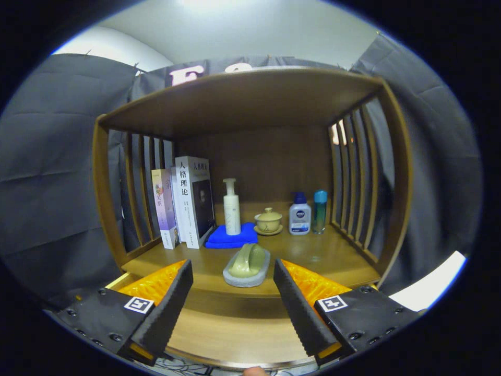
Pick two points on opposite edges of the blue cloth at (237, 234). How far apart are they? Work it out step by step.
Physical size ≈ 13.2 cm
Opposite edges: (208, 238), (256, 233)
Size in the image = sqrt((256 - 208)^2 + (238 - 233)^2) = 48 px
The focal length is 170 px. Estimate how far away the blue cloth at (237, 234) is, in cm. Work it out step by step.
Depth = focal length * physical size / size in the image = 170 * 13.2 / 48 = 46.8 cm
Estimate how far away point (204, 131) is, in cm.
50.5
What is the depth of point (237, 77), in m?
0.205
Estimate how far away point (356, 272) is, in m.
0.229
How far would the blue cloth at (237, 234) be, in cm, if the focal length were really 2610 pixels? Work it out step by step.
Depth = focal length * physical size / size in the image = 2610 * 13.2 / 48 = 717.8 cm
